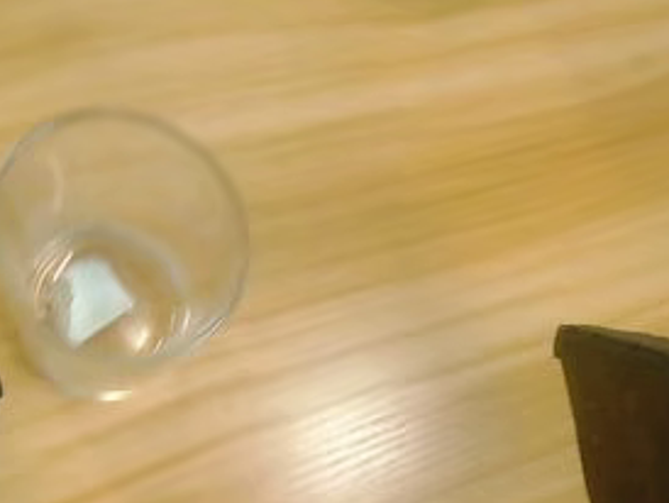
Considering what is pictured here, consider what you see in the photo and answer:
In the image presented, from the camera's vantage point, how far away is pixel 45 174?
0.276 metres

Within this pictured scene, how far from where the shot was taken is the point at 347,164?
13.22 inches

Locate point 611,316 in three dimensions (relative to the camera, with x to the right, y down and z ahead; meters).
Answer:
(0.133, 0.032, 0.365)

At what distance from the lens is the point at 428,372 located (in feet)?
1.048

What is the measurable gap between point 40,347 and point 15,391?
2.0cm

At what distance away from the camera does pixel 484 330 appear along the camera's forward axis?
0.336m

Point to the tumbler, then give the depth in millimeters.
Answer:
(120, 252), 285 millimeters

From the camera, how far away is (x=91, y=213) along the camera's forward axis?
0.938 feet

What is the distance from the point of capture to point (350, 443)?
0.295 meters

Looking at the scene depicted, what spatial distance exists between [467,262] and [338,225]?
64 mm

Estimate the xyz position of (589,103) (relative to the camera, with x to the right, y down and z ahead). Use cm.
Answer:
(12.5, -6.9, 39.8)

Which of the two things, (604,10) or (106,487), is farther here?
(604,10)

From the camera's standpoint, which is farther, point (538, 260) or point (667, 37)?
point (667, 37)

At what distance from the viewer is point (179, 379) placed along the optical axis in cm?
27.8

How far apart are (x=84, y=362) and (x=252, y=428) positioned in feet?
0.232

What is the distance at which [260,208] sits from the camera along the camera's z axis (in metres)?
0.314

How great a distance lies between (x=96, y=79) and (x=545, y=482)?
257 millimetres

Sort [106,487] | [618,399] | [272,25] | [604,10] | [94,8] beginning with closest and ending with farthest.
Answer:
[618,399] → [106,487] → [94,8] → [272,25] → [604,10]
